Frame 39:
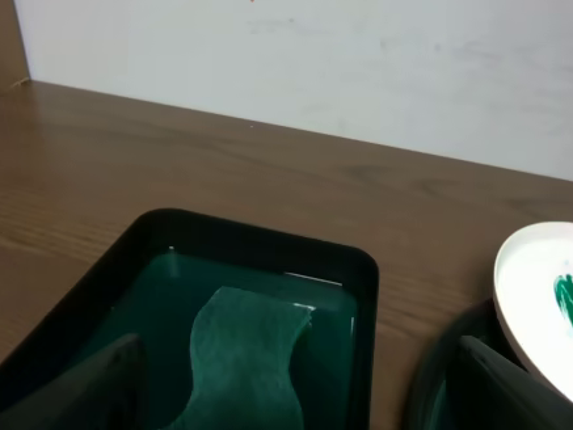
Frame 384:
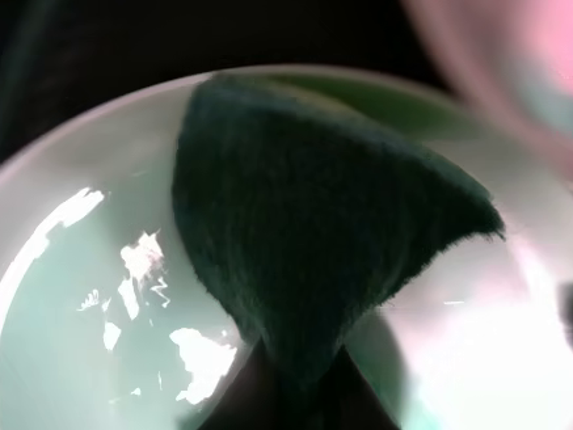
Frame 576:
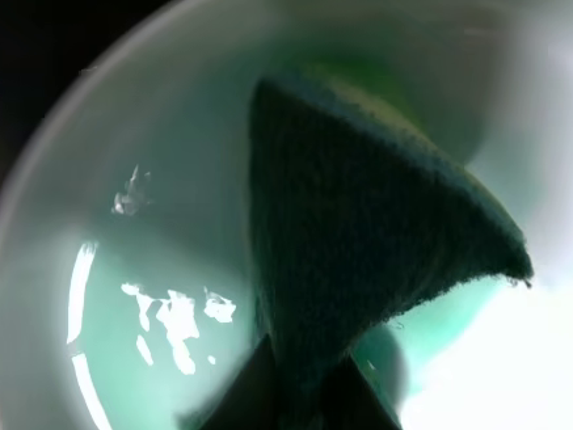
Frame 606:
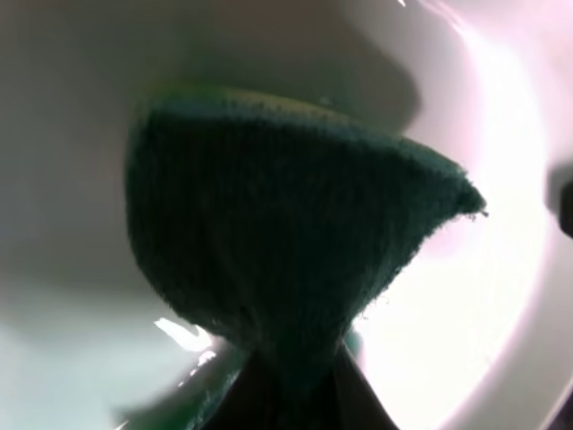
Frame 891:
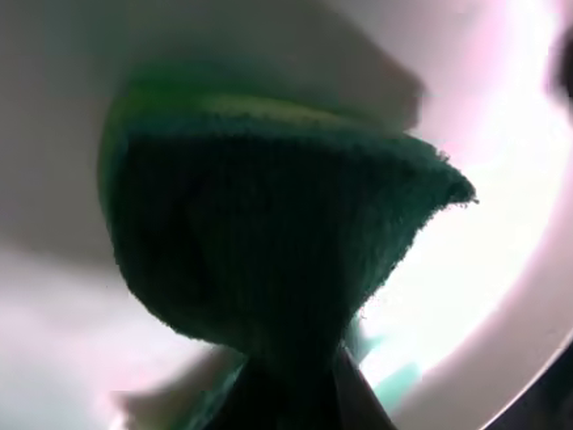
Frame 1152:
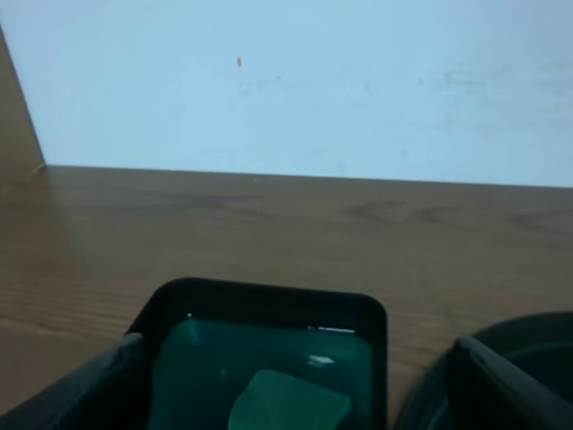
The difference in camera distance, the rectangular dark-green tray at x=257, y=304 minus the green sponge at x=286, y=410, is nine centimetres.
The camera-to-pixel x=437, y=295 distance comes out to thirty-nine centimetres.
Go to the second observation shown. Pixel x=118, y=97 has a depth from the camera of ten centimetres.
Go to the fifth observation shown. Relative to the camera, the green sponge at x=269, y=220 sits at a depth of eight centimetres.
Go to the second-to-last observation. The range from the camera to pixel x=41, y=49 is seven centimetres.
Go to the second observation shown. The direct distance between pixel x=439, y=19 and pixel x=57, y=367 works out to thirteen centimetres.
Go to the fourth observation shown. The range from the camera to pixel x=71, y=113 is eight centimetres.
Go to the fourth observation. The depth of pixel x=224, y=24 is eight centimetres.
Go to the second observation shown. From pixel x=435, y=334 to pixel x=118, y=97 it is ten centimetres.
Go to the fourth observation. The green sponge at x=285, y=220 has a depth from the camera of eight centimetres.
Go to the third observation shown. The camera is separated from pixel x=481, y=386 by thirteen centimetres.
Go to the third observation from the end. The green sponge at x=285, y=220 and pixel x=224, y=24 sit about four centimetres from each other.
